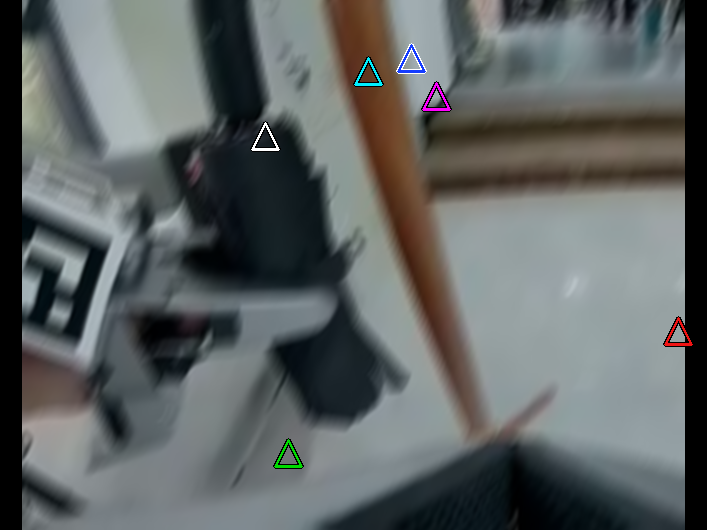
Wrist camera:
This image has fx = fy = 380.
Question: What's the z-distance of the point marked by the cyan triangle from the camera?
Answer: Approximately 19.1 cm

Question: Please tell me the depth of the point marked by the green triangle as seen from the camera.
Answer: Approximately 81.3 cm

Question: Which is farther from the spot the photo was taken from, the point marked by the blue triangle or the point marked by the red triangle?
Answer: The point marked by the blue triangle

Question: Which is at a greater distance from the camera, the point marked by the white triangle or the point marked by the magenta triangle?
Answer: The point marked by the magenta triangle

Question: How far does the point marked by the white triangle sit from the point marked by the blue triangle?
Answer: Approximately 142.9 cm

